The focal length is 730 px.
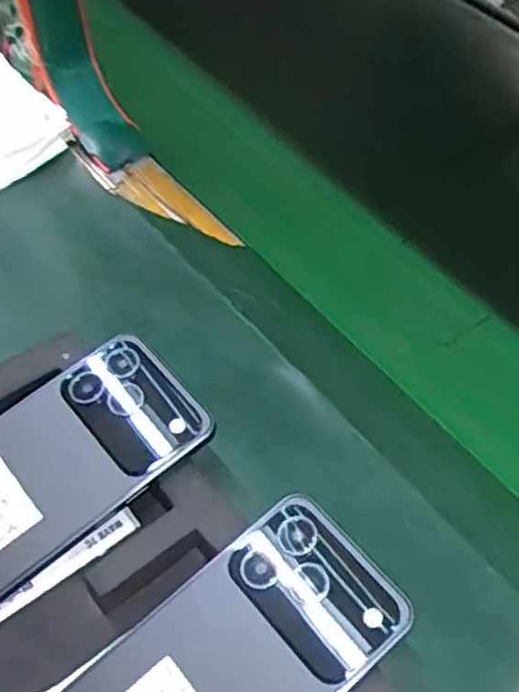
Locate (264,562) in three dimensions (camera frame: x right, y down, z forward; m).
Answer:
(0.002, 0.090, 0.302)

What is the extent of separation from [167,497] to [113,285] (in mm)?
163

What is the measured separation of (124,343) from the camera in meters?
0.362

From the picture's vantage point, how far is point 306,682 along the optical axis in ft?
0.918

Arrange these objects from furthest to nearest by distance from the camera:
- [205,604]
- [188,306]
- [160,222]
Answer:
[160,222] > [188,306] > [205,604]

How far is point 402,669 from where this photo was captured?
12.02 inches

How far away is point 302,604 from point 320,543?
2.7cm

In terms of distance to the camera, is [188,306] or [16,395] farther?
[188,306]

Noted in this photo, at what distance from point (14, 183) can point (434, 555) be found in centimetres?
36.1

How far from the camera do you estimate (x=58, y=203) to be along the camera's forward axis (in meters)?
0.500

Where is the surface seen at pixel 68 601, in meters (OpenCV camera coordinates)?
(-0.083, 0.113, 0.324)

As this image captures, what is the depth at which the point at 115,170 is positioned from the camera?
52.0 centimetres

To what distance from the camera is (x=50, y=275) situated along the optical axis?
456 mm

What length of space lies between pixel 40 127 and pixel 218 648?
0.366 m

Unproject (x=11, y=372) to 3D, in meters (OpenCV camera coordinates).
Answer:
(-0.124, 0.014, 0.375)

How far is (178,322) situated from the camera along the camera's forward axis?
438 mm

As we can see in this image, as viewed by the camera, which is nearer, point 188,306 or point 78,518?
point 78,518

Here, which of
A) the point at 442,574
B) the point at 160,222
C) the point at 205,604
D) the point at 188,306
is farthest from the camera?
the point at 160,222

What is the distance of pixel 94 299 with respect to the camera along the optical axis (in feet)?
1.465

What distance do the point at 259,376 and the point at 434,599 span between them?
152mm

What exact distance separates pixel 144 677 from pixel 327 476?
0.436 ft

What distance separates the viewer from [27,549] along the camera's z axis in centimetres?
32.1

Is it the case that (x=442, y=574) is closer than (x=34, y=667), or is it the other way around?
(x=34, y=667)
